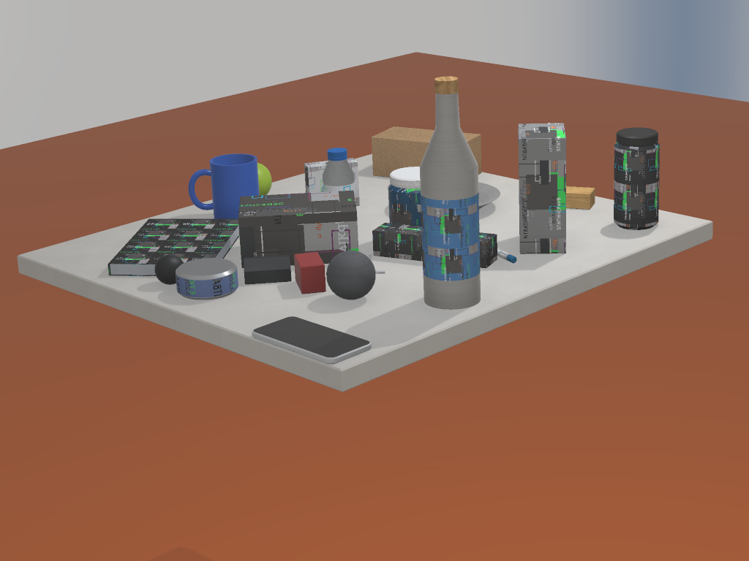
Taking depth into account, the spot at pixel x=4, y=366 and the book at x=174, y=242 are 2.31 m apart.
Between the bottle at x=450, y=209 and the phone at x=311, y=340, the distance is 0.25 m.
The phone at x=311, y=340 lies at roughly 2.02 m from the camera.
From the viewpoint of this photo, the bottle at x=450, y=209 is 2.08 m away.
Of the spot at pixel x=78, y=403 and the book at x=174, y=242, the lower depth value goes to the book at x=174, y=242.
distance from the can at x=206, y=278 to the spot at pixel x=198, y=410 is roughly 2.06 m
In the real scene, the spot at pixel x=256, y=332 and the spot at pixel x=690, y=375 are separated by 2.46 m, point to point.
